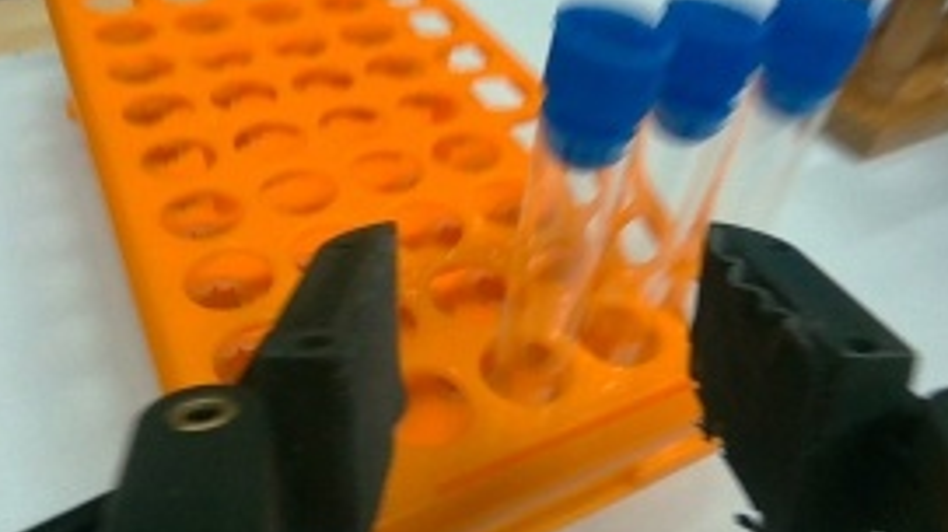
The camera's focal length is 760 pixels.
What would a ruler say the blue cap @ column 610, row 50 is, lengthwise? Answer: 0.022 m.
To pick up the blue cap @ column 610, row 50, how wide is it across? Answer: 0.015 m.
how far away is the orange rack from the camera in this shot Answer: 0.210 m.
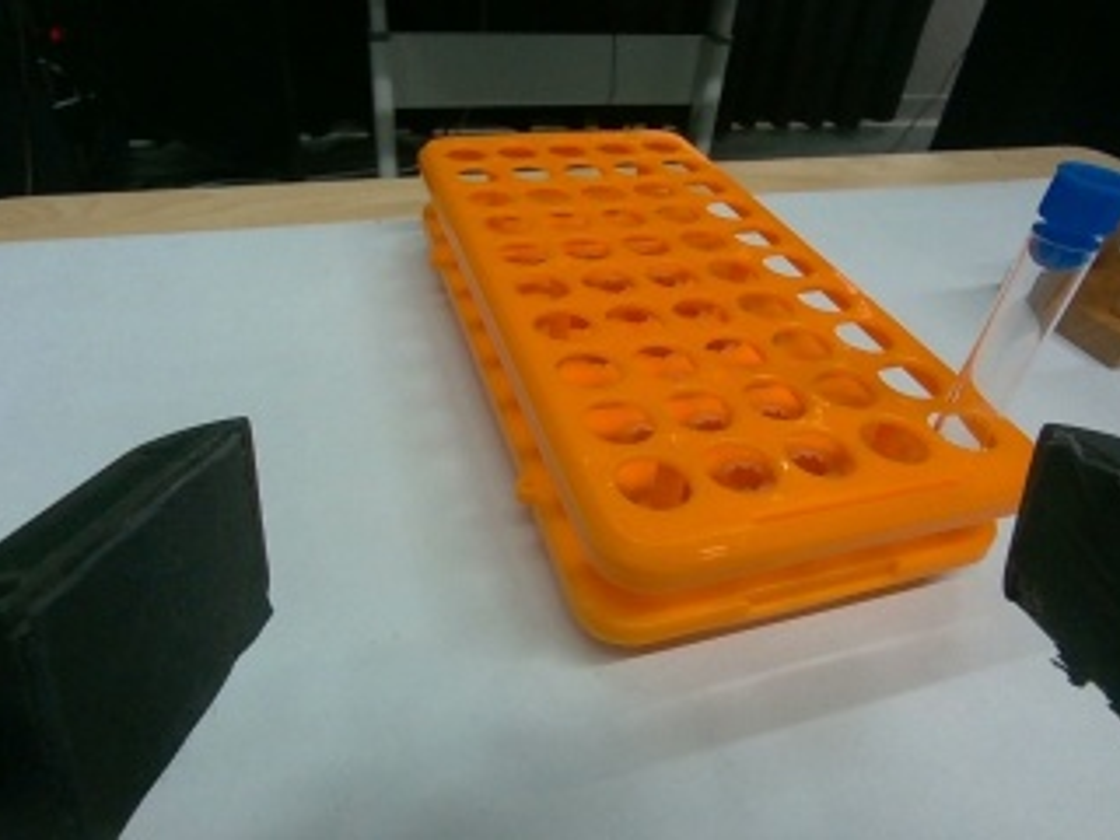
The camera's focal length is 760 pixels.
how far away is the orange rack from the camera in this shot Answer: 0.189 m.
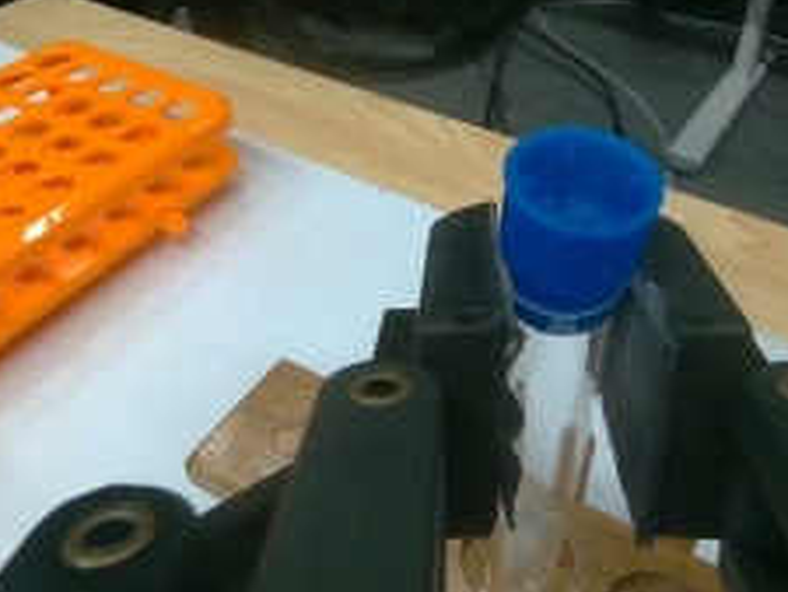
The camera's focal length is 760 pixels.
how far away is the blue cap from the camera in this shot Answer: 0.085 m.
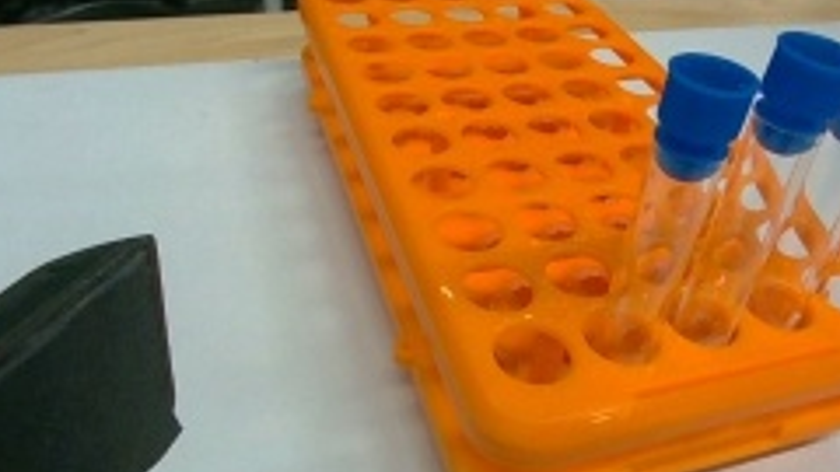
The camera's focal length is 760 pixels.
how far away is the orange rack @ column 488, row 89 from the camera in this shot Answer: 0.266 m.
